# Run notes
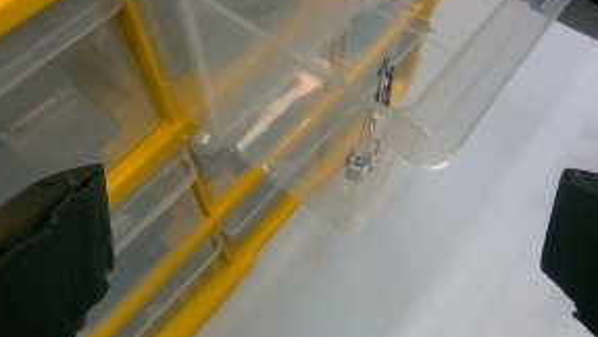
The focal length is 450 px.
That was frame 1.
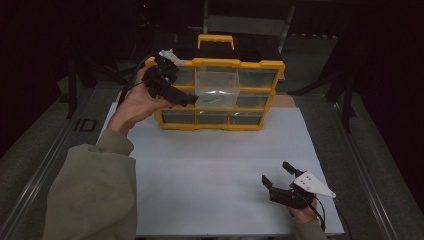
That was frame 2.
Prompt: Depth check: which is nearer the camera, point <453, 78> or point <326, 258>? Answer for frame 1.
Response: Point <453, 78>

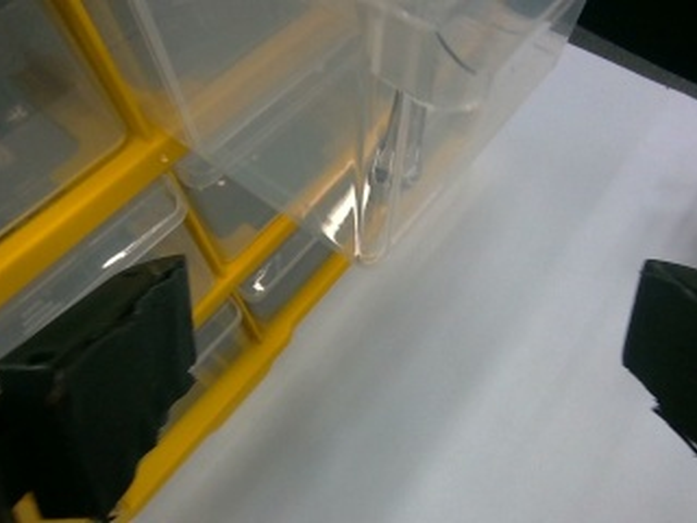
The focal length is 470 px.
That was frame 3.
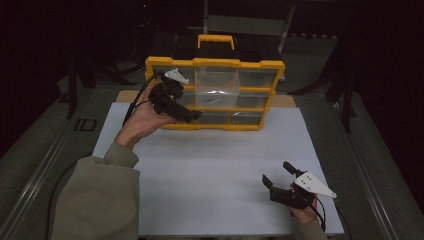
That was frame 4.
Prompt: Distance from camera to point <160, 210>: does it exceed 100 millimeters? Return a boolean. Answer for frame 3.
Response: True

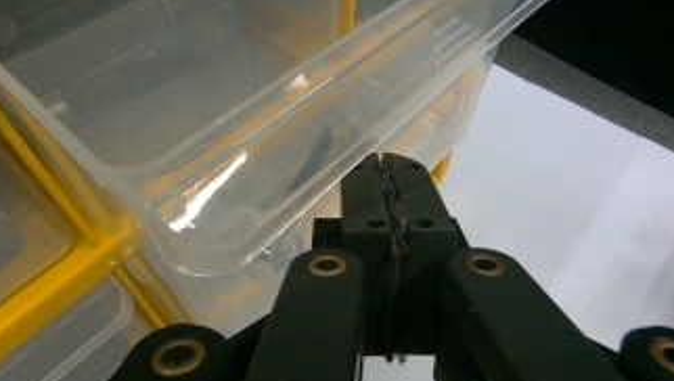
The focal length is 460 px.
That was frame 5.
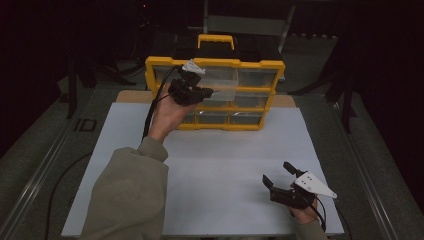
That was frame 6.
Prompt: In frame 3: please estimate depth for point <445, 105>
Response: 65 millimeters

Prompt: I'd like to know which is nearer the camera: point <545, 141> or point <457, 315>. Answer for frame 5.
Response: Point <457, 315>

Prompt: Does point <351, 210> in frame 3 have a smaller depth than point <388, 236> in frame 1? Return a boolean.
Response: True

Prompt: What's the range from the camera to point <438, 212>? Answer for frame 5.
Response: 90 millimeters

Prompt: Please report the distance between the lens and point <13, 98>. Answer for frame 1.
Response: 126 millimeters

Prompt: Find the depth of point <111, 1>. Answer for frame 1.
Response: 119 millimeters

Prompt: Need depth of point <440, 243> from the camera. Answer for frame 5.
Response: 84 millimeters

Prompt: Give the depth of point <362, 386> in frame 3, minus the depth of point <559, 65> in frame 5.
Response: -1083 millimeters

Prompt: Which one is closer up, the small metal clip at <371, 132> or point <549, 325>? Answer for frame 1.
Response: The small metal clip at <371, 132>

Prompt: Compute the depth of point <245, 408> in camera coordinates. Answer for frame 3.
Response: 324 millimeters

